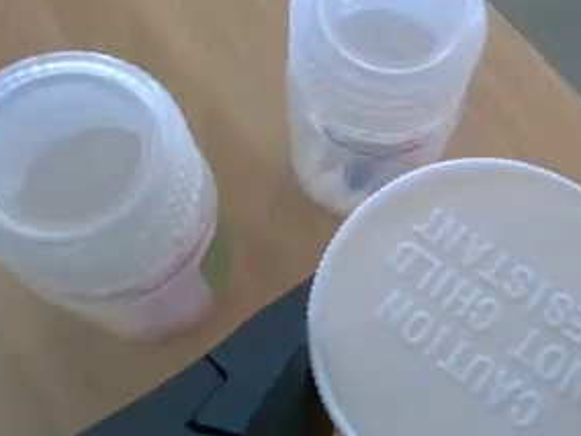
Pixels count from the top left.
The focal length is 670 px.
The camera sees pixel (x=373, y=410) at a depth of 8.1 centimeters.
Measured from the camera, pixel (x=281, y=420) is 7.1 centimeters away.
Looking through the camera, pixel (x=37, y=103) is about 9.8 centimeters away.
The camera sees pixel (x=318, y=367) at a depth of 8.1 centimeters.
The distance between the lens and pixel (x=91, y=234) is 9.4 centimeters.
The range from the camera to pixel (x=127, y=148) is 9.7 centimeters.
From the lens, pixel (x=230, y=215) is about 15.8 centimeters away.
